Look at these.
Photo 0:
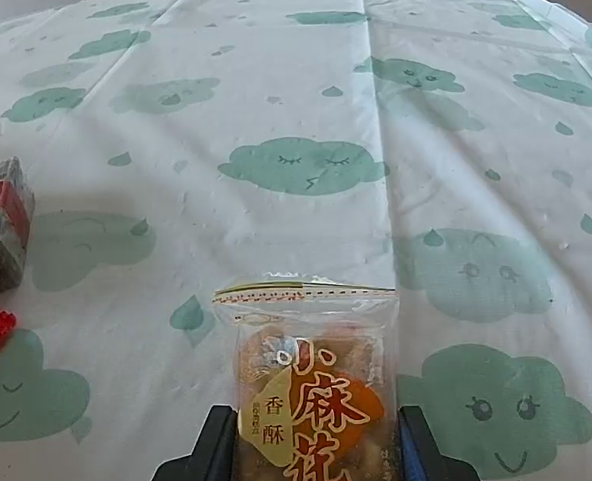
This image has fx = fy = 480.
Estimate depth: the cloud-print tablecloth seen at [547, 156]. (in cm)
22.1 centimeters
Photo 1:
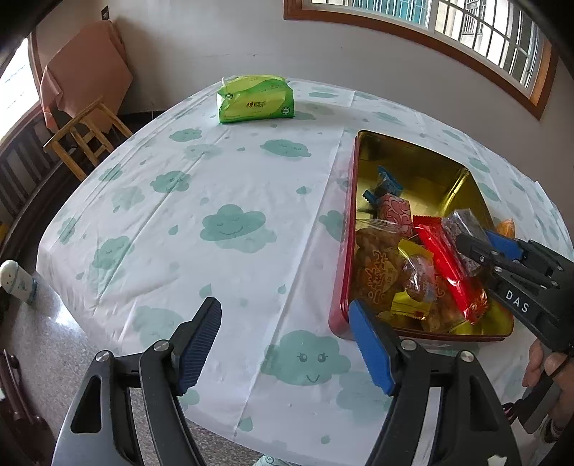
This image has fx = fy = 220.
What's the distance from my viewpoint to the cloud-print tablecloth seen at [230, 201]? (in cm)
23.9 centimeters
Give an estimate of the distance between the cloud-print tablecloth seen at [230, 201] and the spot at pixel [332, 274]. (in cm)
13.6 centimeters
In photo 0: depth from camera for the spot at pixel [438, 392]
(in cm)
13.3 centimeters
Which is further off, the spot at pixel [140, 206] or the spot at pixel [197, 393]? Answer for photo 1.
the spot at pixel [140, 206]
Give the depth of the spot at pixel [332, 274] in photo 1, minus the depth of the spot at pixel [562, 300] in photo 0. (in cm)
3.8 centimeters
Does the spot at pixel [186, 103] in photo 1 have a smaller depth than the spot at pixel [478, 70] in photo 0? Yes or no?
no
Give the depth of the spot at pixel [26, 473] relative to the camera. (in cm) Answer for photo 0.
11.4 centimeters
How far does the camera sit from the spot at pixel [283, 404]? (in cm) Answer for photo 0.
10.9 centimeters
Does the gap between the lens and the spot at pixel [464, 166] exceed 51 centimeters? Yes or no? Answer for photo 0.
no
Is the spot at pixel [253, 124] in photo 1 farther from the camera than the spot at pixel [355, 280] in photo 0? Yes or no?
yes
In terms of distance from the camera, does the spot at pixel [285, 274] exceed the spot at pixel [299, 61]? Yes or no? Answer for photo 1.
no
